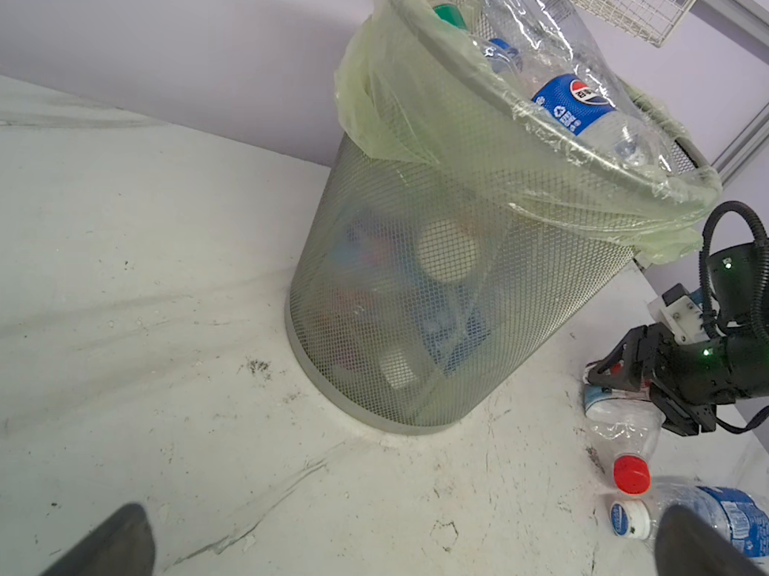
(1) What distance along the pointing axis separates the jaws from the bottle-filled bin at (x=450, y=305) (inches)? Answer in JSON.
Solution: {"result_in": 8.9}
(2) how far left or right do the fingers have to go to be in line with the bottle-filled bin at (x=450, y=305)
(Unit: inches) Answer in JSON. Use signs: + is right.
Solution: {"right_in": 1.1}
